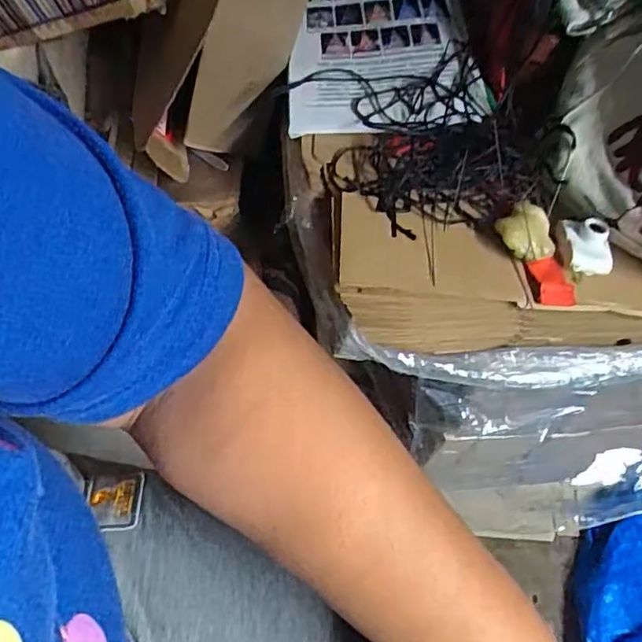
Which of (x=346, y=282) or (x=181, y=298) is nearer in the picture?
(x=181, y=298)

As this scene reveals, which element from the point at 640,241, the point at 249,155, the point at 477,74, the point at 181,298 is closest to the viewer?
the point at 181,298

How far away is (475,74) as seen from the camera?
47.7 centimetres

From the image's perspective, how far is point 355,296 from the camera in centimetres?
40.1

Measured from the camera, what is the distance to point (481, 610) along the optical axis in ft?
0.730

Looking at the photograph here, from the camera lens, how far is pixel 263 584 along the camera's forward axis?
1.021 feet

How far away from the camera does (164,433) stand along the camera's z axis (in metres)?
0.236

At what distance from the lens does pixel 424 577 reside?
221mm

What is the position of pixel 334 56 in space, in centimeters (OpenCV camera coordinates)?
(1.2, -22.1, 50.4)

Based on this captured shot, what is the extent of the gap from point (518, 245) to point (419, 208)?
0.075 m

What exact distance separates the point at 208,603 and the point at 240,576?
0.065 feet

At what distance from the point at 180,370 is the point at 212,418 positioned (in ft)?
0.072

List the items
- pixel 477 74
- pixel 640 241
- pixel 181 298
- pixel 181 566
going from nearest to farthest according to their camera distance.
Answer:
pixel 181 298 < pixel 181 566 < pixel 640 241 < pixel 477 74

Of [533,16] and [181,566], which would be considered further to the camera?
[533,16]

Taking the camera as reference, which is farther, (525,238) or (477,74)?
(477,74)

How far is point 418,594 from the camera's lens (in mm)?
221

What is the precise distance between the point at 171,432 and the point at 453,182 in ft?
0.951

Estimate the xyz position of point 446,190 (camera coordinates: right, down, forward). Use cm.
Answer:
(9.1, -9.5, 43.5)

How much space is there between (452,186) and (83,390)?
0.314 meters

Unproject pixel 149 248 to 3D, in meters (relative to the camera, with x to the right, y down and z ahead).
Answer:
(-0.055, -0.023, 0.194)

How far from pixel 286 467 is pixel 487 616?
0.092m

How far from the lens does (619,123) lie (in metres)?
0.395

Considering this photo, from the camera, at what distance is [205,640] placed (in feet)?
0.983
